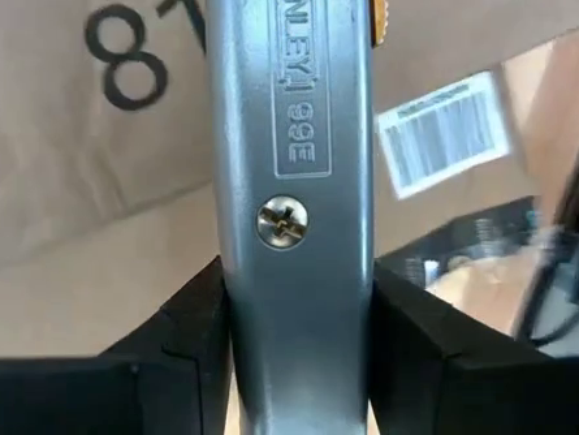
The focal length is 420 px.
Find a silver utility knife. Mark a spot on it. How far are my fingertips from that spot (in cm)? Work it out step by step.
Where the fingertips would meet: at (295, 278), depth ~ 11.0 cm
Silver utility knife: at (293, 31), depth ~ 6.8 cm
Forward = object depth - fingertip depth = 6.8 - 11.0 = -4.2 cm
Right of the fingertips ~ -0.4 cm
Down from the fingertips ~ -4.7 cm
Total distance = sqrt(forward**2 + right**2 + down**2) = sqrt((-4.2)**2 + (-0.4)**2 + (-4.7)**2) = 6.3 cm
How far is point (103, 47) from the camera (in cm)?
19.2
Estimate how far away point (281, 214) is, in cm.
7.2
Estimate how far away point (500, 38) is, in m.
0.24
